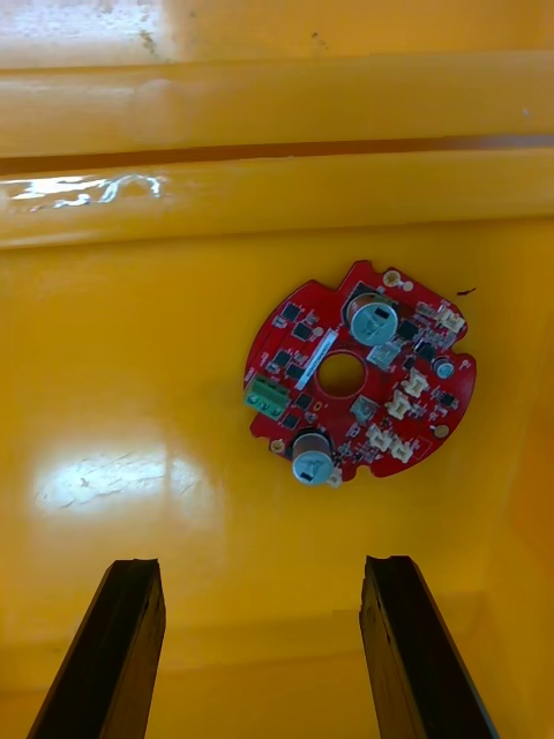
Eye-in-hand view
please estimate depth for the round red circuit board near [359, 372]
roughly 7.3 inches
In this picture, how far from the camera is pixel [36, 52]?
roughly 5.3 inches
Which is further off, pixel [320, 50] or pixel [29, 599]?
pixel [29, 599]
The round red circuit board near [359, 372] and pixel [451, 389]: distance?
roughly 1.5 inches
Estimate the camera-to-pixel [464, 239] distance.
roughly 6.7 inches
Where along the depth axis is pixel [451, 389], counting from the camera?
roughly 7.2 inches
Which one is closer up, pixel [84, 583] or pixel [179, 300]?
pixel [179, 300]
